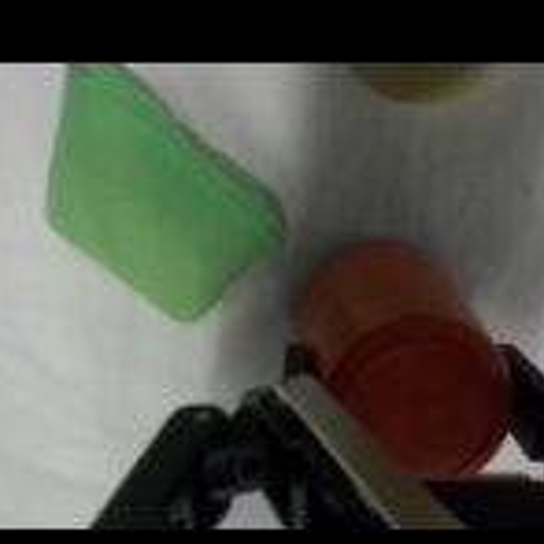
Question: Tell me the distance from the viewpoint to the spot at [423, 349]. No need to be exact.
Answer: 122 millimetres

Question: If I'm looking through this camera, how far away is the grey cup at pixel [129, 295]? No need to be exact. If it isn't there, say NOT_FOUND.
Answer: NOT_FOUND

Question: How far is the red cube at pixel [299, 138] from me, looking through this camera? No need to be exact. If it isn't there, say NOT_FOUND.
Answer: NOT_FOUND

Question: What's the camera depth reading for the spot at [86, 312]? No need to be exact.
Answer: 223 millimetres

